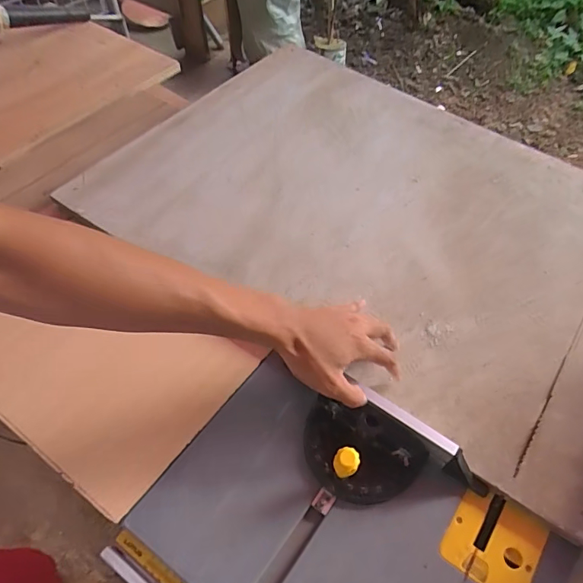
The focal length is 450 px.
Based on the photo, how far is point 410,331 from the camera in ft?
1.953

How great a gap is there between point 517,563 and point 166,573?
0.369 m

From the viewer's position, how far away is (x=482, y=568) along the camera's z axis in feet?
1.466

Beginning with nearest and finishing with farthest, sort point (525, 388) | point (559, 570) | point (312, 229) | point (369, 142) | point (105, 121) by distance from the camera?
point (559, 570) → point (525, 388) → point (312, 229) → point (369, 142) → point (105, 121)

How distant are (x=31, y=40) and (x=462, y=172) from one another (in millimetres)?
1030

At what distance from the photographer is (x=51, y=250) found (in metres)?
0.352

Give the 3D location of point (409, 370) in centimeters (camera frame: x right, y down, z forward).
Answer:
(15.0, 10.0, 55.7)

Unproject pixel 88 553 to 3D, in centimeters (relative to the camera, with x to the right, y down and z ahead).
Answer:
(-54.6, 71.4, 125.0)

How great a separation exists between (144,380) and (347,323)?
0.878 ft

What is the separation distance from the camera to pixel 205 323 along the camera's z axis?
430 mm

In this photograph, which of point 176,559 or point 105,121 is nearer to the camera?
point 176,559

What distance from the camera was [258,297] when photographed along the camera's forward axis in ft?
1.545

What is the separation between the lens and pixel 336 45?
2.469 metres

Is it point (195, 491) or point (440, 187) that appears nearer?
point (195, 491)

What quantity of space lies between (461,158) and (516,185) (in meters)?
0.108

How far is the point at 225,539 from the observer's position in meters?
0.480

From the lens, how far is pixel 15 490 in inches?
57.25

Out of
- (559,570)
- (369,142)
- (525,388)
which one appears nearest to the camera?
(559,570)

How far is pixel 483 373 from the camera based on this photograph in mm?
551

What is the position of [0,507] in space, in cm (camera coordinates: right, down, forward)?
(-88.0, 66.0, 143.2)

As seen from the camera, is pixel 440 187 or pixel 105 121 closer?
pixel 440 187

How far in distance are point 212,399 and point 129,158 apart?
0.470 m

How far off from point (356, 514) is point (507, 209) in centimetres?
54.5
